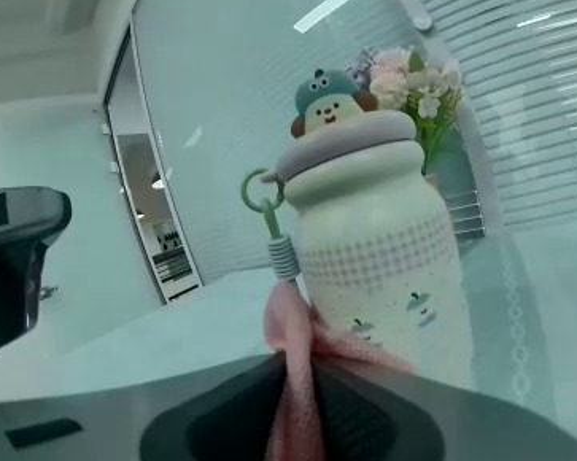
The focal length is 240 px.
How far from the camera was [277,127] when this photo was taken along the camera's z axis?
0.58 metres

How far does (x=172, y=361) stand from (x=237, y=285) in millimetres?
337

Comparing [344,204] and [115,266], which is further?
[115,266]

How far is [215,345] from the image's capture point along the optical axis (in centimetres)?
30.6

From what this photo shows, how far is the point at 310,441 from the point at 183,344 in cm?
32.1

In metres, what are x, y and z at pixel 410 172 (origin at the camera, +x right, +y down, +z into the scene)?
(0.045, -0.022, 0.082)

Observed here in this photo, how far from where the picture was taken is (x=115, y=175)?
1633 millimetres

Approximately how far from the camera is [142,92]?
1.02 meters

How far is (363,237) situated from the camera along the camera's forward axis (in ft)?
0.26

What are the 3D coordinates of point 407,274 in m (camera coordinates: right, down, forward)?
(0.040, 0.015, 0.075)

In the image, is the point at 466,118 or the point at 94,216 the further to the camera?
the point at 94,216

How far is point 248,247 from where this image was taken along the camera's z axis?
779 mm

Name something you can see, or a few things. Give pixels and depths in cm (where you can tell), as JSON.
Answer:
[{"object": "drink container", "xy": [374, 244], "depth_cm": 7.7}, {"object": "pink cloth", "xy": [294, 420]}]

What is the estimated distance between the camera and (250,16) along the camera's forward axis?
52.7 centimetres

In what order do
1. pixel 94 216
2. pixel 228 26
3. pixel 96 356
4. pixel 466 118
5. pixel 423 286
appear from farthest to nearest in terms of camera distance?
pixel 94 216
pixel 228 26
pixel 96 356
pixel 466 118
pixel 423 286

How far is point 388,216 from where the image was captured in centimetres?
7.7

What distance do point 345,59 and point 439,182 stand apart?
30.5 centimetres

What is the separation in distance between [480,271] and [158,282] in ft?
6.37
